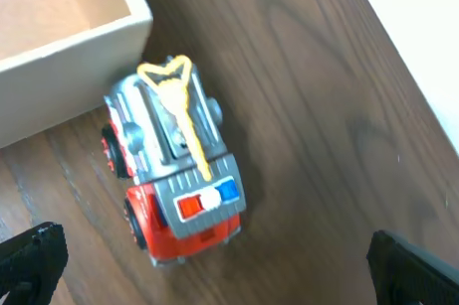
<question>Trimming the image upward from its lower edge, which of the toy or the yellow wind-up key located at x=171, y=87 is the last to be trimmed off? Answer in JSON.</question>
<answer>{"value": "the yellow wind-up key"}</answer>
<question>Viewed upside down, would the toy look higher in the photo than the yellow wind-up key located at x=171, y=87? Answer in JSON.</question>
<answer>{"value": "yes"}</answer>
